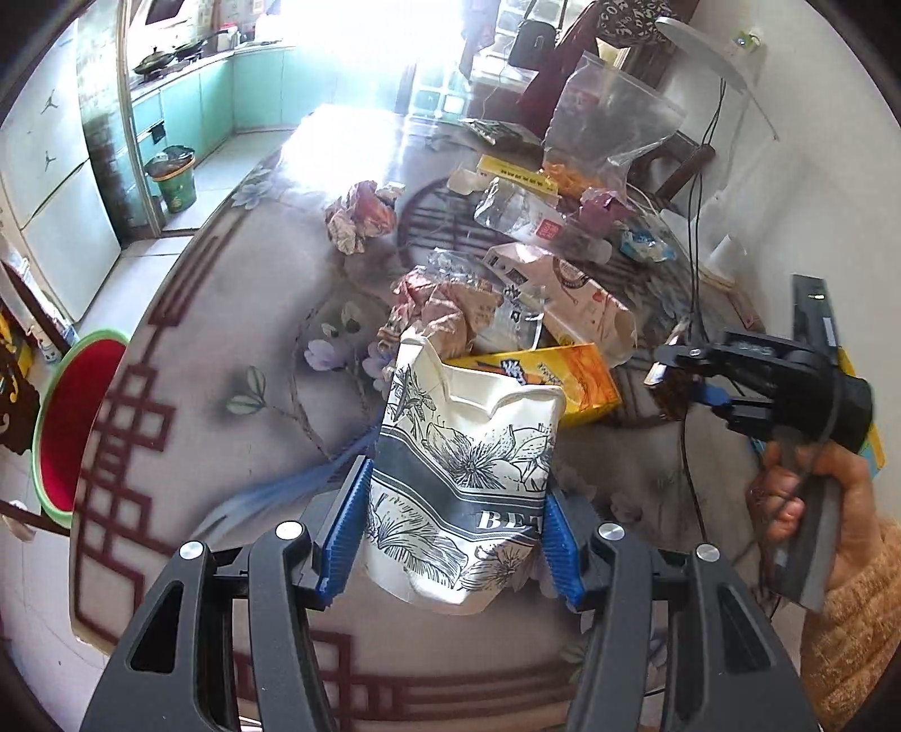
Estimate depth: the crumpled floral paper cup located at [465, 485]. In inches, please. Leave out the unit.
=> 4.0
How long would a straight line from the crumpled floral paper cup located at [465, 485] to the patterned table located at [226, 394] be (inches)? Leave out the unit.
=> 8.2
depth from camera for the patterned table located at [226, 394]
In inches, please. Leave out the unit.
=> 8.6
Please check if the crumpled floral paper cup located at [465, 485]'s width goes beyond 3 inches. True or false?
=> False
